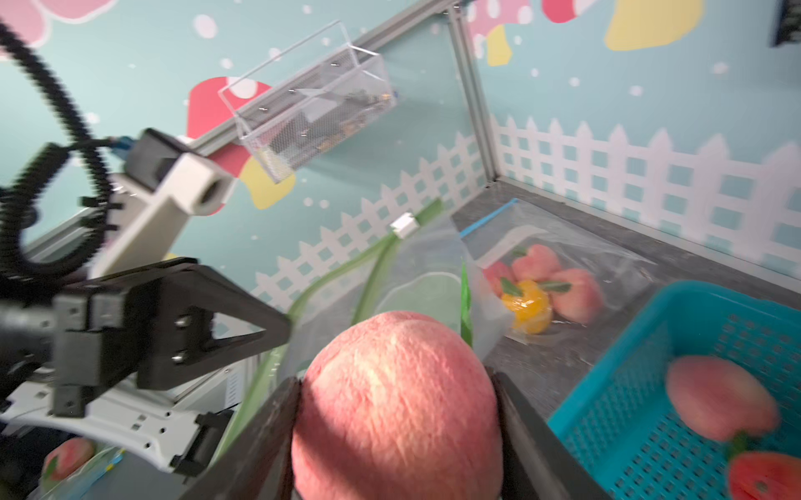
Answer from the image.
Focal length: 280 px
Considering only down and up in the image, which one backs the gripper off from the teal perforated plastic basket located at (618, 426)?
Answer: Up
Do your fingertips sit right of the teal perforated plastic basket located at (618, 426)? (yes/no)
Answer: No
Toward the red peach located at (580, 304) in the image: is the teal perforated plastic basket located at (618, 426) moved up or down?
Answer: Up
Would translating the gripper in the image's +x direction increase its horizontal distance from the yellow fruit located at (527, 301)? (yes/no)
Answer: No
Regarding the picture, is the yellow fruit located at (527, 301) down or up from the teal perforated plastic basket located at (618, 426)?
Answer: Up
